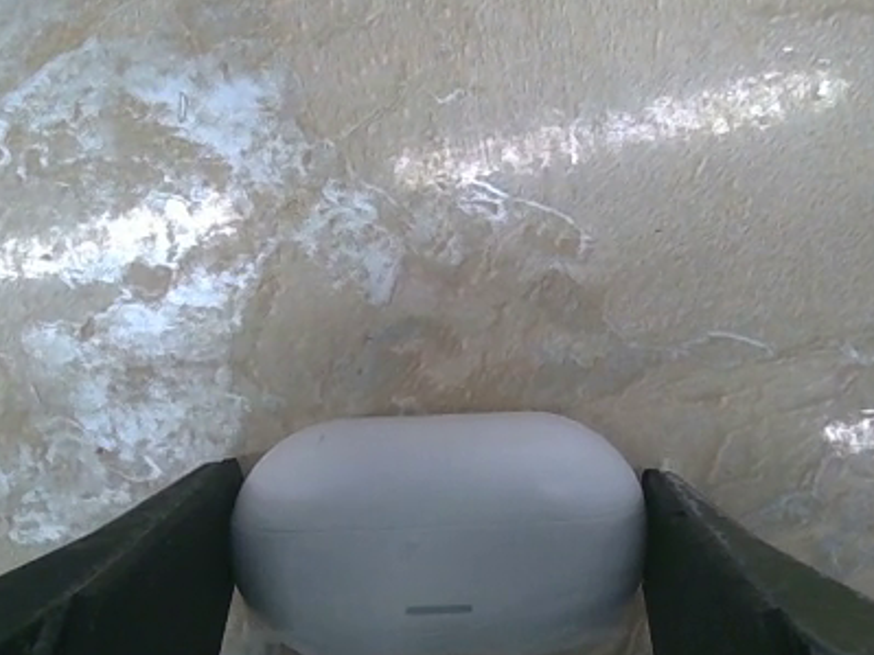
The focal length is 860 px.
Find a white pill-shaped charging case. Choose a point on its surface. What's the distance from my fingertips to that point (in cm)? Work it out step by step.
Where the fingertips would meet: pixel (439, 490), depth ≈ 14.8 cm
White pill-shaped charging case: pixel (441, 537), depth ≈ 12.5 cm
Ahead = object depth − fingertip depth = 12.5 − 14.8 = -2.3 cm
Right of the fingertips ≈ 0.1 cm
Down from the fingertips ≈ 0.3 cm
Total distance = √(ahead² + right² + down²) = √((-2.3)² + 0.1² + 0.3²) = 2.3 cm
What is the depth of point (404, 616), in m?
0.13
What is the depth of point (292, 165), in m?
0.15
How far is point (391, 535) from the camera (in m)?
0.12
